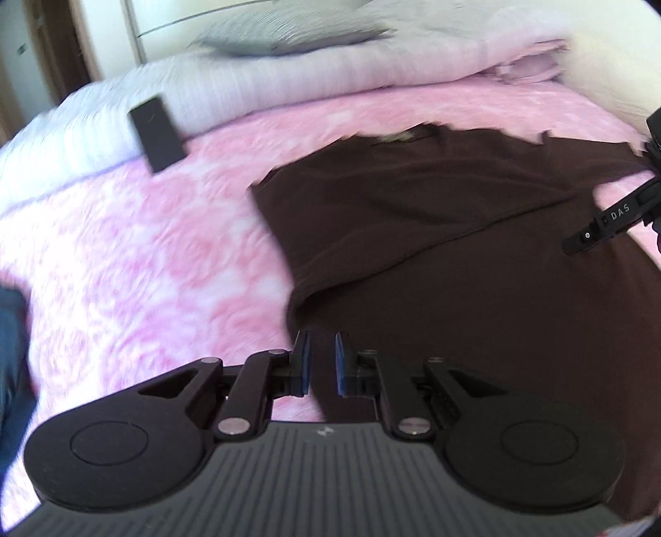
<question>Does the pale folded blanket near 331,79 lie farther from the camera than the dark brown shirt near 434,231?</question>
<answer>Yes</answer>
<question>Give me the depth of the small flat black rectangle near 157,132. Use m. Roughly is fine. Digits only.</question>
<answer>0.46</answer>
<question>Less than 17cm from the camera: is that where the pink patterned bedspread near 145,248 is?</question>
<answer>No</answer>
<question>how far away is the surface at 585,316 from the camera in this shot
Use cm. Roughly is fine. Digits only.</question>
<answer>23</answer>
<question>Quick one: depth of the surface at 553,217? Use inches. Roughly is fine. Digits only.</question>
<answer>12</answer>
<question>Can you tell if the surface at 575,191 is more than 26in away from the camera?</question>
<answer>No</answer>
